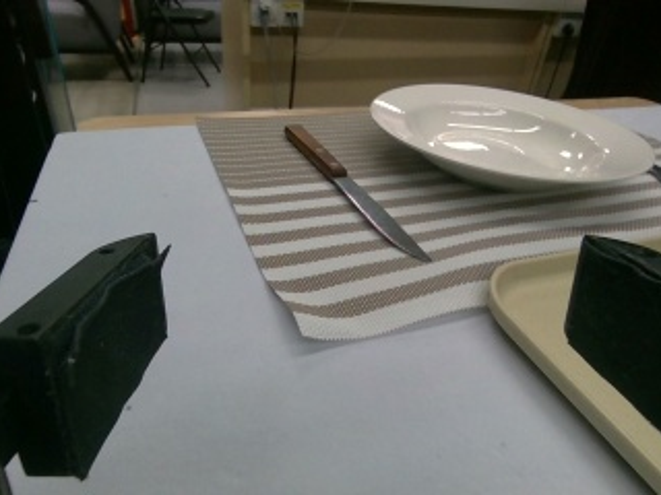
The spot at column 25, row 52 is how far from the camera, in centimetres? Answer in a sentence.
Along the camera's viewing axis, the spot at column 25, row 52 is 112cm out.
For this image, determine the depth of the spot at column 631, row 40. (Unit: centimetres) Answer in a sentence.
The distance from the camera to the spot at column 631, row 40 is 136cm.
Is the spot at column 63, row 246 at less than 53cm from the camera?
Yes.
